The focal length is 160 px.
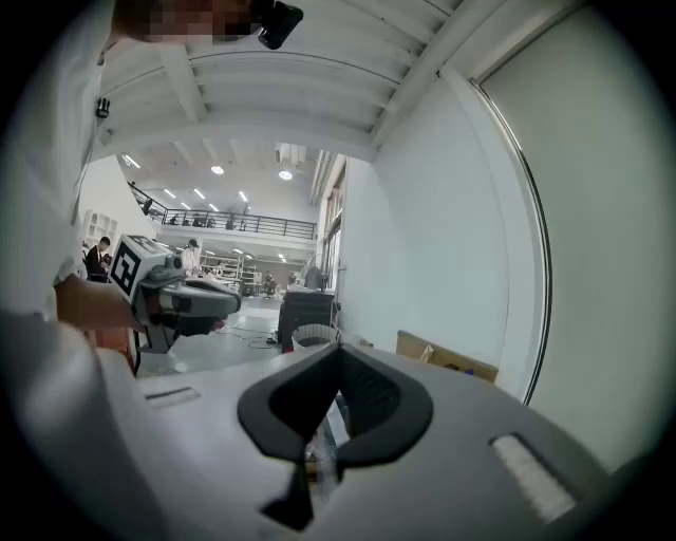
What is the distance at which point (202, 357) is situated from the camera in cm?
138.4

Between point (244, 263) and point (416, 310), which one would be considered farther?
point (244, 263)

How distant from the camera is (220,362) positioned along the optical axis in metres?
1.381

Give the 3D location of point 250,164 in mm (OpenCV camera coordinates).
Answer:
(-3675, -4142, 5390)

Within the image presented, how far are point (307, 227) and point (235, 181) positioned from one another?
3.819 meters

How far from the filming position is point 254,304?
4923 millimetres

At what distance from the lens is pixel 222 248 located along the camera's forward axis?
6.369 metres

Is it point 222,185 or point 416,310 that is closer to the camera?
point 416,310

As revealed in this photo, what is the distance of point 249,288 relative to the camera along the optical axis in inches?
238.89

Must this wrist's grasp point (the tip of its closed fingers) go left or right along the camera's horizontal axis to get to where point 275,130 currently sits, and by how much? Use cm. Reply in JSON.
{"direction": "left", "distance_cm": 64.4}

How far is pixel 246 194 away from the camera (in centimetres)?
597.0

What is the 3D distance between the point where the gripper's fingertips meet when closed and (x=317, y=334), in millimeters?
1554

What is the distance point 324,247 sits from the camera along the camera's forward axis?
5.901 metres

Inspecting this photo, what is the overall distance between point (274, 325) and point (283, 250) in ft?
14.450

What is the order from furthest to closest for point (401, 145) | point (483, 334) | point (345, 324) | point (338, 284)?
1. point (338, 284)
2. point (345, 324)
3. point (401, 145)
4. point (483, 334)

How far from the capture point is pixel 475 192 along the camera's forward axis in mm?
542

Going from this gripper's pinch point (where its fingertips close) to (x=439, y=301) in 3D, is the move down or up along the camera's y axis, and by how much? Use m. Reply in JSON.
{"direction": "down", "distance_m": 0.122}

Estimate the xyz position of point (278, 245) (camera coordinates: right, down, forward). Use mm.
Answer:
(-2662, -851, 6526)

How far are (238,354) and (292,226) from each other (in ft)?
18.912

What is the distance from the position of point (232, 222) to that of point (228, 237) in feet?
2.229

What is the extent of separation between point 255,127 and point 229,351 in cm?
259.8

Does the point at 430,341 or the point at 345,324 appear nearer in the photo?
the point at 430,341

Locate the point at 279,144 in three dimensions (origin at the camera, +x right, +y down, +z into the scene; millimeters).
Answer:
(-1770, -3498, 3792)

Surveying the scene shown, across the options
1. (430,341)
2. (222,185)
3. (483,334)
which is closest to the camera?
(483,334)

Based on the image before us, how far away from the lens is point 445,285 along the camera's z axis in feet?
2.232

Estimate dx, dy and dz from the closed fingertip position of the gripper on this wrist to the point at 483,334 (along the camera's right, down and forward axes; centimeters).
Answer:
(54.4, 20.7, 35.1)

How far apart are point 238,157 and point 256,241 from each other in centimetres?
351.8
